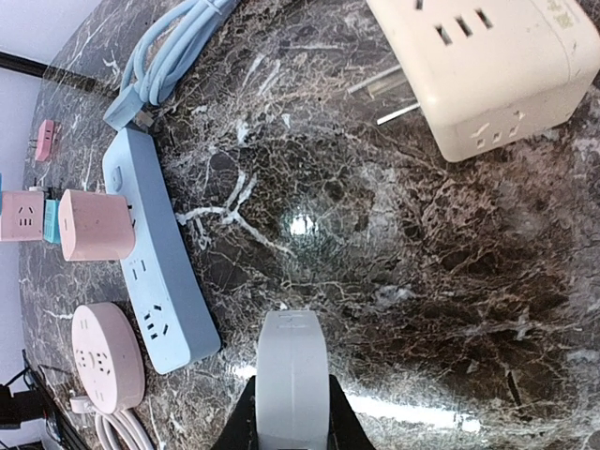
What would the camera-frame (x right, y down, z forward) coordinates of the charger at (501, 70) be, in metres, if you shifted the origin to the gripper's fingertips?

(0.050, -0.089, -0.034)

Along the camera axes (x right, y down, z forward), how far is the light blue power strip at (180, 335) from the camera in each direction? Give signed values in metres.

(-0.060, 0.059, 0.159)

